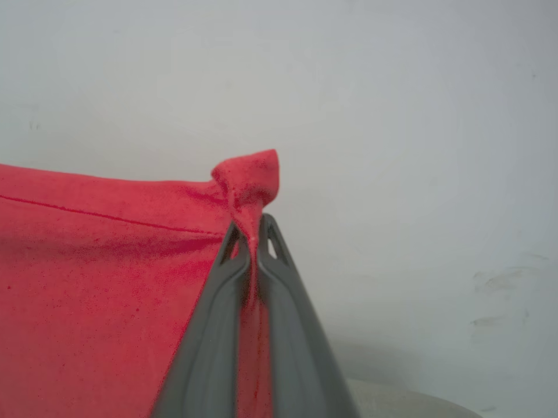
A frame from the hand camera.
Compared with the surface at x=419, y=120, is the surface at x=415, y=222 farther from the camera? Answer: Yes
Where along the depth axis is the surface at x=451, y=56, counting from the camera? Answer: Approximately 329 mm
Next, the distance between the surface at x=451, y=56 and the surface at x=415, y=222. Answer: Approximately 216 mm
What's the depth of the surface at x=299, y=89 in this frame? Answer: Approximately 357 mm
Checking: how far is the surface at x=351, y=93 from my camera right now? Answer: Approximately 355 mm
